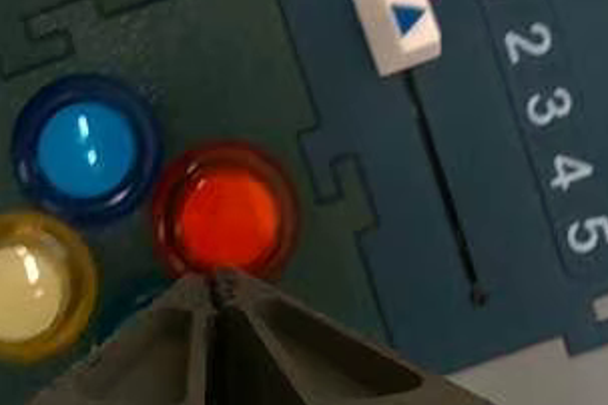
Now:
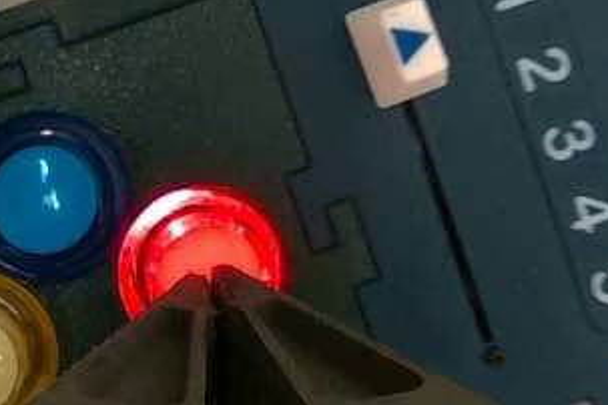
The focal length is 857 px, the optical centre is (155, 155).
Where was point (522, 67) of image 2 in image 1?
[509, 41]
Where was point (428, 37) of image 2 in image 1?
[423, 12]
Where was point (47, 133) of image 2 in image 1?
[88, 93]
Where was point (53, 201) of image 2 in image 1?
[93, 152]
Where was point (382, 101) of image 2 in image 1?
[383, 69]
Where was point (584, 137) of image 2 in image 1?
[563, 104]
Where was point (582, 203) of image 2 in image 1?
[560, 162]
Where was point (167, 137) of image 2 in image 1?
[193, 98]
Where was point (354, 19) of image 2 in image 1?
out of view
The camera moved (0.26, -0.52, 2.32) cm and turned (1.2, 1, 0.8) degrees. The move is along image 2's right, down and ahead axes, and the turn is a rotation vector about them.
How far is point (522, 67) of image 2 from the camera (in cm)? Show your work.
In image 1: (509, 41)
Lens distortion: small
With the camera's turn undone = (509, 41) rotated by (-1.2, -1, -0.8) degrees = (489, 55)
Shift in x = 489 - 522 = -33 px
Pixels from centre = 489 - 155 = 334 px
Depth = (focal length * move right - pixels from centre * move ahead) / shift = (857 * 0.26 - 334 * 2.32) / (-33) = (222.82 - 774.88) / (-33) = -552.06 / (-33) = 16.7 cm
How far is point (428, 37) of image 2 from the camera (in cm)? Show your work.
In image 1: (423, 12)
Lens distortion: small
With the camera's turn undone = (423, 12) rotated by (-1.2, -1, -0.8) degrees = (404, 28)
Shift in x = 404 - 428 = -24 px
Pixels from centre = 404 - 155 = 249 px
Depth = (focal length * move right - pixels from centre * move ahead) / shift = (857 * 0.26 - 249 * 2.32) / (-24) = (222.82 - 577.68) / (-24) = -354.86 / (-24) = 14.8 cm
